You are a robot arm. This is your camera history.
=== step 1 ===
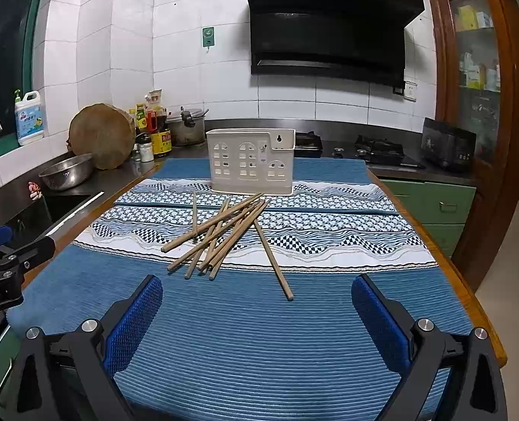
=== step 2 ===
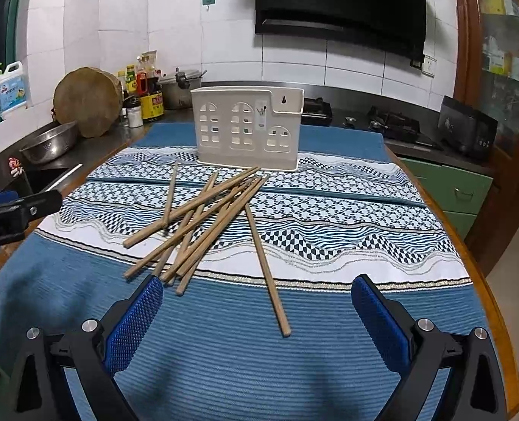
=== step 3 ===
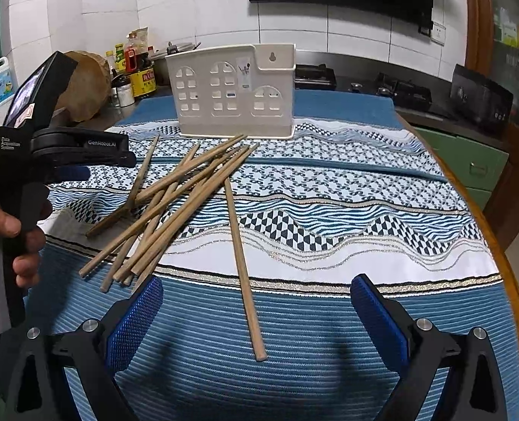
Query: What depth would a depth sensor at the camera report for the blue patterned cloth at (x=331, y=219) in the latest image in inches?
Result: 8.4 in.
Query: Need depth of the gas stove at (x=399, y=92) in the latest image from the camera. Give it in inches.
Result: 28.3 in or so.
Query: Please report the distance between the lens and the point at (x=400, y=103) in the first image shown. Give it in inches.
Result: Around 44.8 in.
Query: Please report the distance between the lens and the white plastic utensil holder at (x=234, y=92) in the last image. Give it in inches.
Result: Roughly 11.7 in from the viewpoint.
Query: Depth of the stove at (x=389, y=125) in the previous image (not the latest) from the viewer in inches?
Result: 33.9 in or so.
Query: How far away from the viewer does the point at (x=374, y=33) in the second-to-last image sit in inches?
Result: Roughly 31.6 in.
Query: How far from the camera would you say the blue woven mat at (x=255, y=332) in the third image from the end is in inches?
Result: 8.8 in from the camera.
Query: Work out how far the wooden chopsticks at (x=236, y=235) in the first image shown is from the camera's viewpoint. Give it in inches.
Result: 14.5 in, roughly.
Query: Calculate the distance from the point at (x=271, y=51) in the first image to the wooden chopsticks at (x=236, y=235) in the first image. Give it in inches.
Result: Around 43.8 in, point to point.
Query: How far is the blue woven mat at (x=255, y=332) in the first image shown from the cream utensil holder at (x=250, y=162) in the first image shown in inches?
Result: Roughly 14.1 in.
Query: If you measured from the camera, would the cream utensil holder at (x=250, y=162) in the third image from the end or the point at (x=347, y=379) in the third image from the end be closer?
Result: It's the point at (x=347, y=379) in the third image from the end.
